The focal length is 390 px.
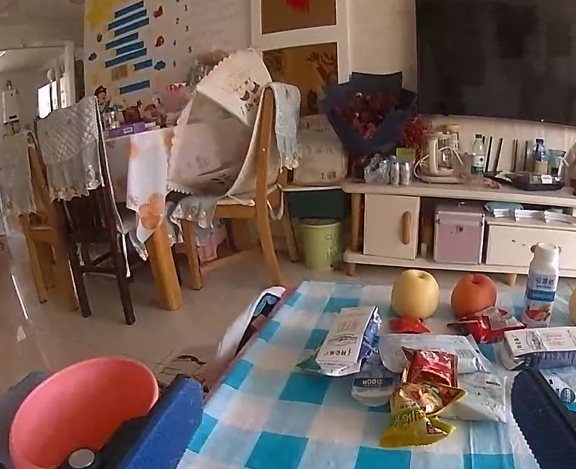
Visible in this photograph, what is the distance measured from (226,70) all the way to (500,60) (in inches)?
48.80

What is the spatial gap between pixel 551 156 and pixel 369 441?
5.802 feet

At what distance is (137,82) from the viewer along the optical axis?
7.732 ft

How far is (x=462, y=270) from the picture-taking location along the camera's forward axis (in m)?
1.626

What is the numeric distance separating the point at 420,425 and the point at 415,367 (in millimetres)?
73

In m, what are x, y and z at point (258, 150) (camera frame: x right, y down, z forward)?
(-0.126, -0.345, 1.572)

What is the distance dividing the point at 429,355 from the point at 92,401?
465mm

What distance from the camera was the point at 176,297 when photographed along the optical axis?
1.675 metres

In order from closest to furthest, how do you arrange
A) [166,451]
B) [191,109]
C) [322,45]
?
[166,451] → [191,109] → [322,45]

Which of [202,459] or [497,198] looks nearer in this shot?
[202,459]

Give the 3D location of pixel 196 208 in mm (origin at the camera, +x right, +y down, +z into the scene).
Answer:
(-412, -121, 1699)

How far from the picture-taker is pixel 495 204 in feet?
5.058

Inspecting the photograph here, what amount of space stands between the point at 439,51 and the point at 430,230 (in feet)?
2.844

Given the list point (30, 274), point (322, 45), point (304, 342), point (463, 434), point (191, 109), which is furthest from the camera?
point (30, 274)

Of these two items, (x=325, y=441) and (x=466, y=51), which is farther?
(x=466, y=51)

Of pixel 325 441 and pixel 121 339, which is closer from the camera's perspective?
pixel 325 441

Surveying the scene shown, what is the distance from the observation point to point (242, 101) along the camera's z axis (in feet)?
4.934

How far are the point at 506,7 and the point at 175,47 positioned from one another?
1.891 metres

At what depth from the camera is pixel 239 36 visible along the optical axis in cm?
199.8

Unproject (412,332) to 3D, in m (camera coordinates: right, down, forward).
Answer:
(0.174, 0.137, 0.509)

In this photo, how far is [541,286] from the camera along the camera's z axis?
493 mm

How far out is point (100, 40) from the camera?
7.795 feet

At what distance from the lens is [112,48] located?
2.357 metres
